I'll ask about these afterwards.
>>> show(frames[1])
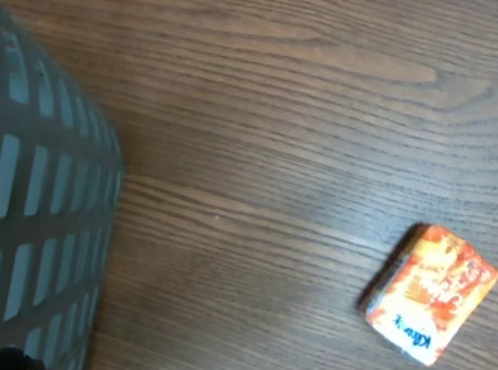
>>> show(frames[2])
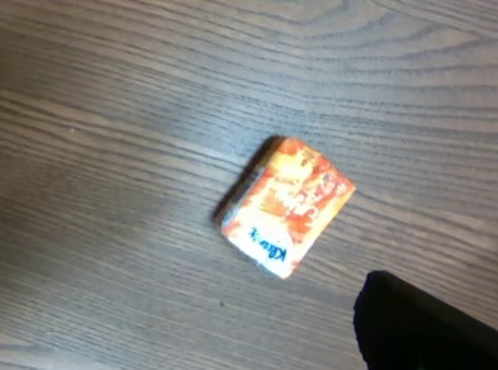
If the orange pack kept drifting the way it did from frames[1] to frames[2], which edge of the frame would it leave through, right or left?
left

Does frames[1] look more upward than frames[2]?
yes

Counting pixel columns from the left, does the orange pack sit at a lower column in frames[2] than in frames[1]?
yes

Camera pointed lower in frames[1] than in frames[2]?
no

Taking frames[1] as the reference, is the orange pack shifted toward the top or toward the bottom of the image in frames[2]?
toward the top

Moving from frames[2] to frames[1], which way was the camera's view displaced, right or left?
left

